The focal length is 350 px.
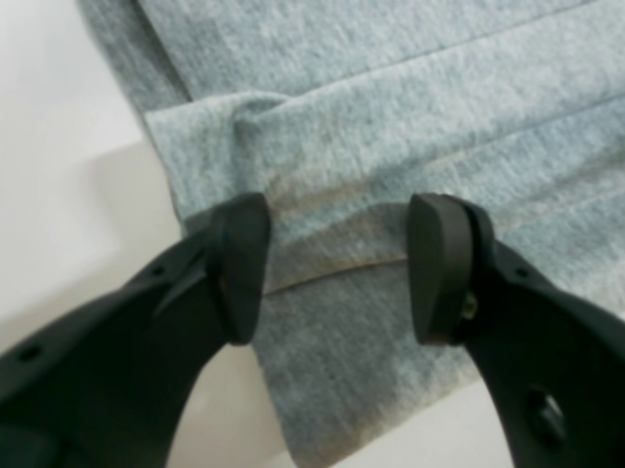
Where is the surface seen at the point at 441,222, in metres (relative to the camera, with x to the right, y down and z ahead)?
(0.029, -0.003, 0.077)

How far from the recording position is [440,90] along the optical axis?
4.45 inches

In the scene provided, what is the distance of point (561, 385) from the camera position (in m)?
0.059

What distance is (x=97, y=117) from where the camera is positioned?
0.395 ft

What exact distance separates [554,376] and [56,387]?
8.3 cm

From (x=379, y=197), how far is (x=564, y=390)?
71 millimetres

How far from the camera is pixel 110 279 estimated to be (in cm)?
12.7

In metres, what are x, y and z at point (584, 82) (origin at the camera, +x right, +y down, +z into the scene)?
(0.094, -0.052, 0.113)

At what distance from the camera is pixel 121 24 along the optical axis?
0.389 feet

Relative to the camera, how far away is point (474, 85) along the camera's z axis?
0.371ft

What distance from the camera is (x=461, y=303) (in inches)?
3.07

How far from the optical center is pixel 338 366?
11.9 cm

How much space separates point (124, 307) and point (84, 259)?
0.073 m

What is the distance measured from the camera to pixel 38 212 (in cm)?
12.6

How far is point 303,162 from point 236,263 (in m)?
0.042

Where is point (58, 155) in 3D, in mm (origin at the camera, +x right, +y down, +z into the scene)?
(-82, -25, 123)

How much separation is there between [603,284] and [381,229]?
3.31 inches

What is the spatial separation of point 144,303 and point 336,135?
0.072 metres
